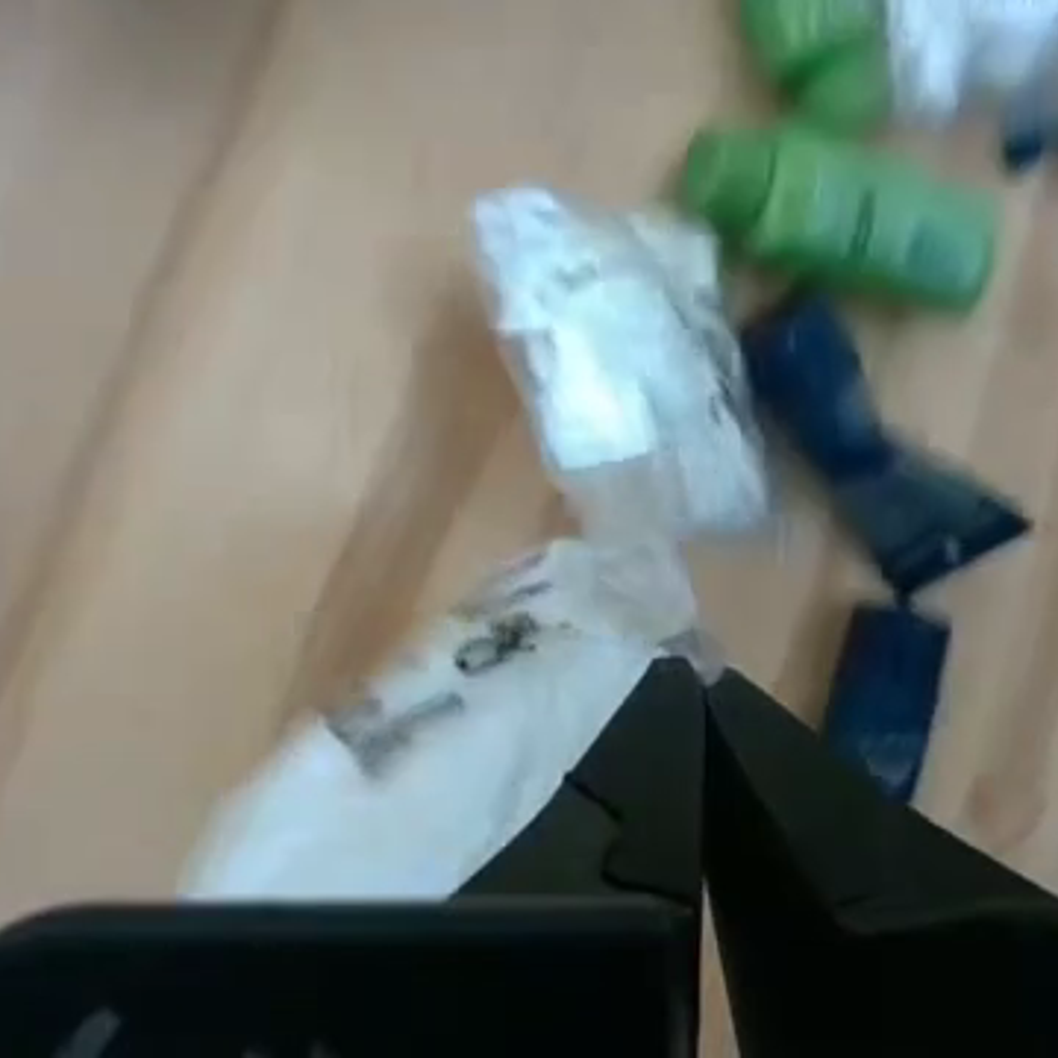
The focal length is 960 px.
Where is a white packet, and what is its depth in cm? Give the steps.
Pixel: (621, 357)
Endpoints: (586, 207), (662, 536)
Size in the image = √((662 - 586)² + (536 - 207)²) = 338 px
Physical size ≈ 8.1 cm
Depth = focal length × physical size / size in the image = 960 × 8.1 / 338 = 23.0 cm
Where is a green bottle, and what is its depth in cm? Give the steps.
Pixel: (824, 207)
Endpoints: (817, 281), (861, 147)
Size in the image = √((861 - 817)² + (281 - 147)²) = 141 px
Physical size ≈ 3.8 cm
Depth = focal length × physical size / size in the image = 960 × 3.8 / 141 = 25.9 cm
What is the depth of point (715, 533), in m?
0.26
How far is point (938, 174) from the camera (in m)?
0.30
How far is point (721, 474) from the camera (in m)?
0.24
